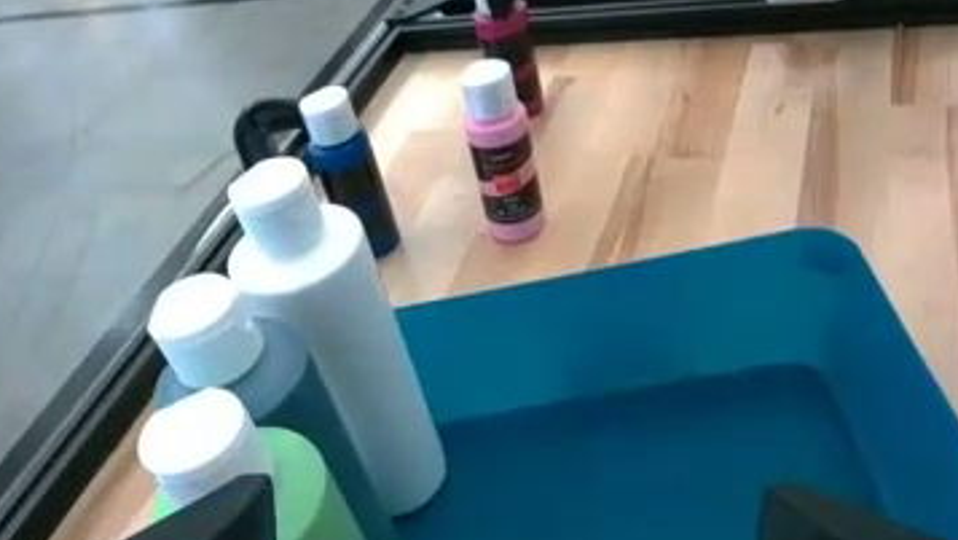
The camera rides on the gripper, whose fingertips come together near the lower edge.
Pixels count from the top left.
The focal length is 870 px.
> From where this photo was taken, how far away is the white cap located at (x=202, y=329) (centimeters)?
24.0 cm
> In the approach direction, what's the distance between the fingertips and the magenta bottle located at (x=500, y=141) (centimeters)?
37.4 cm
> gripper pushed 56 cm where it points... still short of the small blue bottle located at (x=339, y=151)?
no
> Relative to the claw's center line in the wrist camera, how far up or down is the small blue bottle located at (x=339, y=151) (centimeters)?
up 0.1 cm
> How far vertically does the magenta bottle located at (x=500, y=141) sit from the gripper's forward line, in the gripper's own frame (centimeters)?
up 0.8 cm
